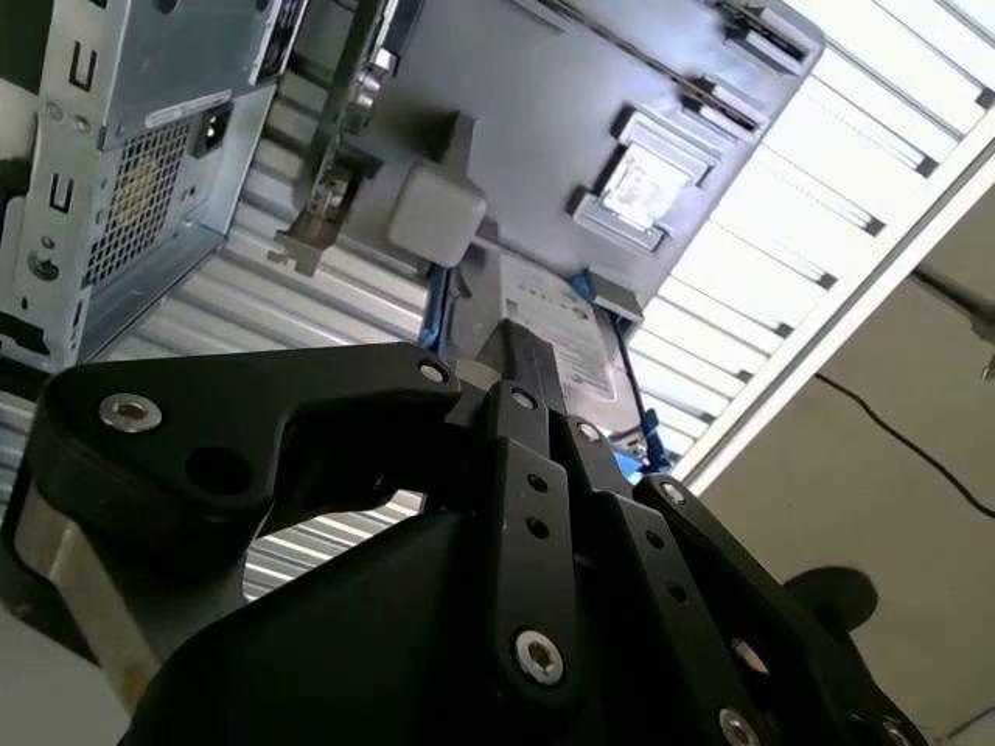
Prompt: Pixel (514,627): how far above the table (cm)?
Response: 31.0

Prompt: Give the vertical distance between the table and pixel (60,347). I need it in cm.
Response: 16.8

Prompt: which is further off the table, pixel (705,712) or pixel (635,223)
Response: pixel (705,712)

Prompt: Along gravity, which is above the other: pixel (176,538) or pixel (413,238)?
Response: pixel (176,538)

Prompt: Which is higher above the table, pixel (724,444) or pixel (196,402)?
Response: pixel (196,402)

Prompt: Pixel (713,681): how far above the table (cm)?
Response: 31.1

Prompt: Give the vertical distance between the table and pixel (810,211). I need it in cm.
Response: 0.0

